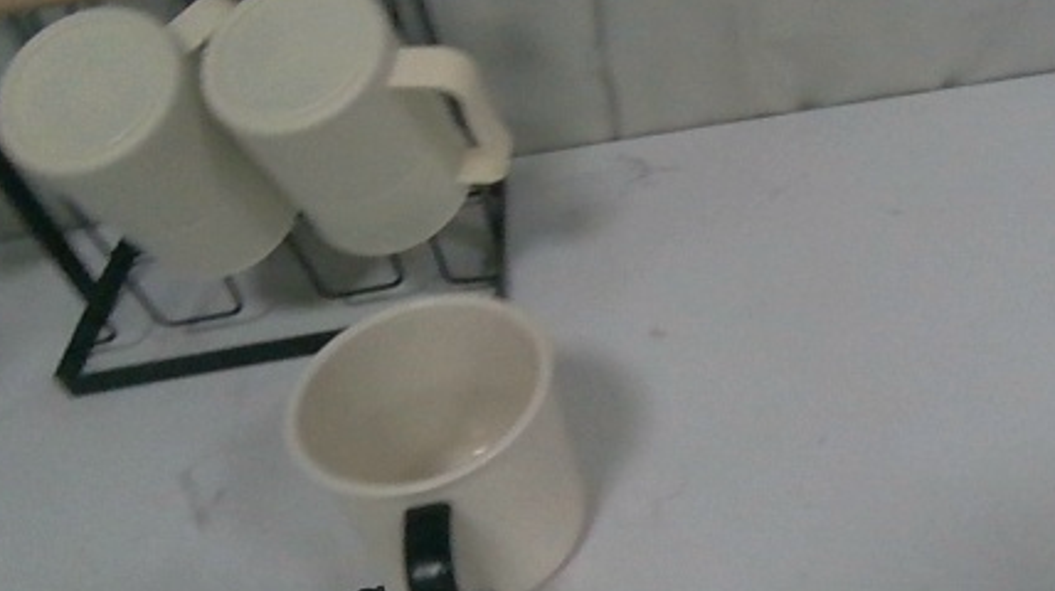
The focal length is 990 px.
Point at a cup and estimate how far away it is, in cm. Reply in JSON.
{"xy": [422, 417], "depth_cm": 41.4}
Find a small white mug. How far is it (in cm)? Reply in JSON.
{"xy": [99, 114], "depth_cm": 36.5}
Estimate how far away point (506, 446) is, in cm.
31.8
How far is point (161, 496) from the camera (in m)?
0.436
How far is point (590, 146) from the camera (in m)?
0.596
